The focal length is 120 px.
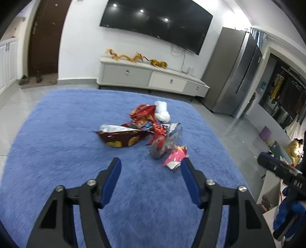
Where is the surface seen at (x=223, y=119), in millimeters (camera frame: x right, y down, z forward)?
(1353, -164, 1913)

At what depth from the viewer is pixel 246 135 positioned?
1.81 metres

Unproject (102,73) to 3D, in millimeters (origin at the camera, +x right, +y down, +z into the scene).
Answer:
(-546, -606, 1112)

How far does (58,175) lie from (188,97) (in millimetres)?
2237

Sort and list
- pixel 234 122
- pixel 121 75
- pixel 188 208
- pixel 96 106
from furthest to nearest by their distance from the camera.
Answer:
pixel 234 122, pixel 121 75, pixel 96 106, pixel 188 208

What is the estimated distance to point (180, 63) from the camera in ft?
5.49

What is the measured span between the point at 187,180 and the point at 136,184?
0.360 ft

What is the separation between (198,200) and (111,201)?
132 mm

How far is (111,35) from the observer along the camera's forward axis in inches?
40.76

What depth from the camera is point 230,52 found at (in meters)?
1.34

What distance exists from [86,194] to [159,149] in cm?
16.5

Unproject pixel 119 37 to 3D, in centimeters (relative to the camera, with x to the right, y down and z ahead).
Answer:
(-39.7, -113.8, 109.0)

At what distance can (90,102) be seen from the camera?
0.984 feet

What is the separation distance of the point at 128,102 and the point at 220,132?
1.57 m

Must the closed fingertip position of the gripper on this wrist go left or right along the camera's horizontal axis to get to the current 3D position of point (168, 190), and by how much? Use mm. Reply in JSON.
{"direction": "right", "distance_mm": 29}

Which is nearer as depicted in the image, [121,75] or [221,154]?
[221,154]

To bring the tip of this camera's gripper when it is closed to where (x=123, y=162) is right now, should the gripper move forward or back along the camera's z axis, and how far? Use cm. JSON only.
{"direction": "forward", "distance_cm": 6.8}

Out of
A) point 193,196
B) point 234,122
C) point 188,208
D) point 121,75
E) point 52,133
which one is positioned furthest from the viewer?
point 234,122

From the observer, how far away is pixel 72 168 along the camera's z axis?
0.508 feet

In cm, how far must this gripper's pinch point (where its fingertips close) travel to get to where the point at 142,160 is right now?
9.0

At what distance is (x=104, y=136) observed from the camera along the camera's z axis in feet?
0.62

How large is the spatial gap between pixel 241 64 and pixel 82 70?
242.6cm

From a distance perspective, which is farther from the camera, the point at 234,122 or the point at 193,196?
the point at 234,122

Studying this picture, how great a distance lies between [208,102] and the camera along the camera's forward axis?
6.416ft

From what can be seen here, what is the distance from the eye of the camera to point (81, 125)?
0.23 meters

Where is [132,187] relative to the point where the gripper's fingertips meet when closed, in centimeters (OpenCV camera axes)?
(-2.9, 5.9, 3.8)

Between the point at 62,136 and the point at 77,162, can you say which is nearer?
the point at 77,162
